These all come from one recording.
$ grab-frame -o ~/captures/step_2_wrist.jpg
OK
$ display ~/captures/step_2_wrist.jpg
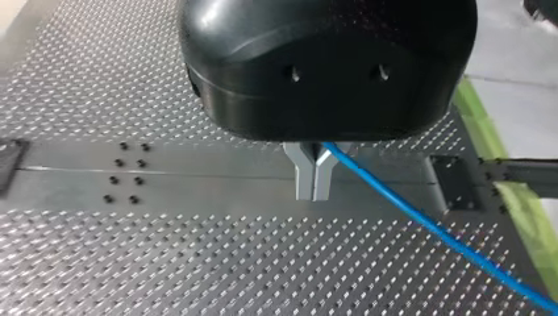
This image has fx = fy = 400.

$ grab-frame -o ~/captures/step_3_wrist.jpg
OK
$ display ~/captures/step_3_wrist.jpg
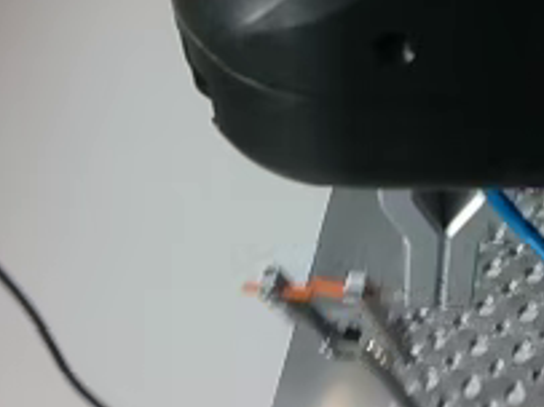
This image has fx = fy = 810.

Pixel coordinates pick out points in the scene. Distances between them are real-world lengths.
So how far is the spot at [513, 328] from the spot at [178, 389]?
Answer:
~0.177 meters
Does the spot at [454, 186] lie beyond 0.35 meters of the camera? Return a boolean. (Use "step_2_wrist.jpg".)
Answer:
True
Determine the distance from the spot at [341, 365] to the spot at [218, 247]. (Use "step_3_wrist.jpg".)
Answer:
About 0.112 meters apart.
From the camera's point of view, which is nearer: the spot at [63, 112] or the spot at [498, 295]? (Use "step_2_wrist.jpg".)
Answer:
The spot at [498, 295], by the look of it.
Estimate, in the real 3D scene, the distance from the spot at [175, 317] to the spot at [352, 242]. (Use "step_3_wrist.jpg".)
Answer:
Looks like 0.108 meters.
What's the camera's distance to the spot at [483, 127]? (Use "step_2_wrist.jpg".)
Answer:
0.665 meters from the camera.
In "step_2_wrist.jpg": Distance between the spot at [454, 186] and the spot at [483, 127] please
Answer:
I get 0.157 meters.
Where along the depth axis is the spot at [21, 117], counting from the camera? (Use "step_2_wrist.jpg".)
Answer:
0.581 meters or so.
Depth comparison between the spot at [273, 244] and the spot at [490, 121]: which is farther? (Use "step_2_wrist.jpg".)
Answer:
The spot at [490, 121] is the farther one.
